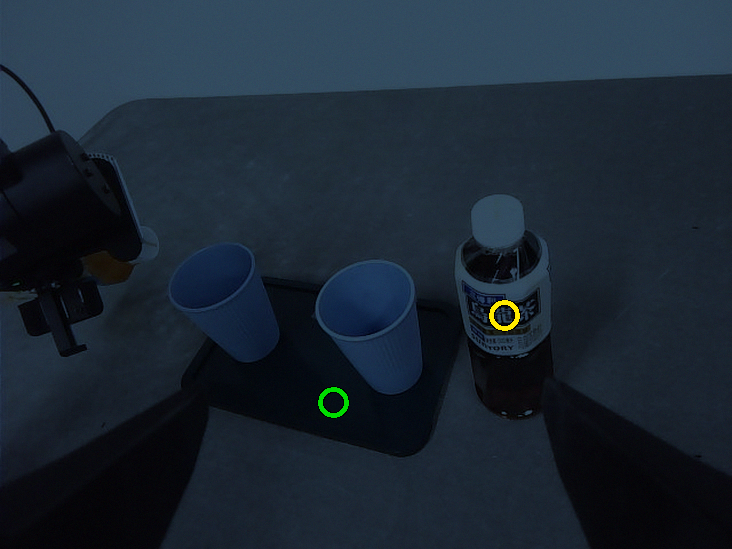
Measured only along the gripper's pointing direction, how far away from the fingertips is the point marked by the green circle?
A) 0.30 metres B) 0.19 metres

A) 0.30 metres

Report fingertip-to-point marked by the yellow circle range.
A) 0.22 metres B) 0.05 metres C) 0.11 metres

A) 0.22 metres

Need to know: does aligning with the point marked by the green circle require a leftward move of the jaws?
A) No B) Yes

B) Yes

